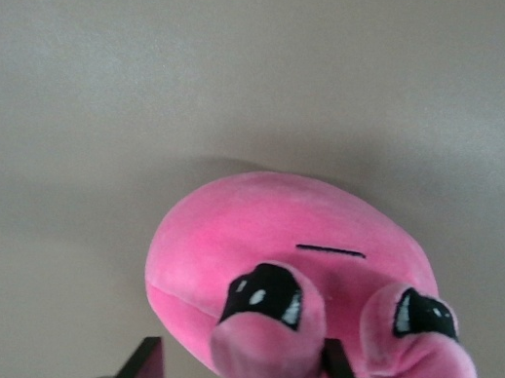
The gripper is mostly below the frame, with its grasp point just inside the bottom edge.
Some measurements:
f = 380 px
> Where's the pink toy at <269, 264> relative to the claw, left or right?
Looks like right.
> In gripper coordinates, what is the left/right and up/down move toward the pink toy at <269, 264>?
Move 12 millimetres to the right and 45 millimetres up.
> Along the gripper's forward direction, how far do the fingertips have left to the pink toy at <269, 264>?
5 millimetres in the pointing direction.
